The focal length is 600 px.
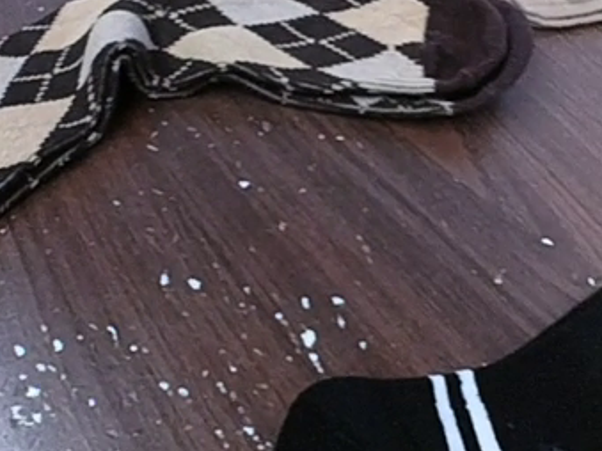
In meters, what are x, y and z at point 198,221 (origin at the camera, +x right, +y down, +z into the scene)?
(-0.035, -0.001, 0.203)

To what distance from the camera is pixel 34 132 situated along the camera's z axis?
0.680ft

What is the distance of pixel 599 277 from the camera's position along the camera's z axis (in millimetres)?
193

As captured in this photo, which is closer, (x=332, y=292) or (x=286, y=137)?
(x=332, y=292)

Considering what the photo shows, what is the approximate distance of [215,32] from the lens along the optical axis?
0.771ft

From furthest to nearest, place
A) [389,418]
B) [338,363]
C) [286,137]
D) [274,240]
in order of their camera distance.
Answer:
[286,137], [274,240], [338,363], [389,418]

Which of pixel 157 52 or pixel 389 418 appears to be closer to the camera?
pixel 389 418

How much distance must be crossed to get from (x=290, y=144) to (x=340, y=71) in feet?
0.117

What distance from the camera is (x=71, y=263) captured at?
0.192 m

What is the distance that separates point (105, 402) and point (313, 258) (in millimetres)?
80

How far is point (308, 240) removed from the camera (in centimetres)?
20.0

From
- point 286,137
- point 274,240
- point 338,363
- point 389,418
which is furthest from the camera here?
point 286,137

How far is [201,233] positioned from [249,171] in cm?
3.0

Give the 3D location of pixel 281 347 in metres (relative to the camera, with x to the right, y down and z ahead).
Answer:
(-0.006, 0.037, 0.180)

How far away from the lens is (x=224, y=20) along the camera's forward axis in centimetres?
24.3

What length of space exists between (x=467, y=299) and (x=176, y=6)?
0.170 m

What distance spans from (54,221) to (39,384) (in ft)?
0.195

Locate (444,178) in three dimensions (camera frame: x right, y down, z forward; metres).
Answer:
(0.052, -0.017, 0.215)

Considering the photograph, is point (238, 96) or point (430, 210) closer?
point (430, 210)

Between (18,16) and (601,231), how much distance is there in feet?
0.909

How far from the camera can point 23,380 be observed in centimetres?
16.9

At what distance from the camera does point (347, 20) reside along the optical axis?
0.248m

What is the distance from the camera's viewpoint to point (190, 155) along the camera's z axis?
0.715 ft
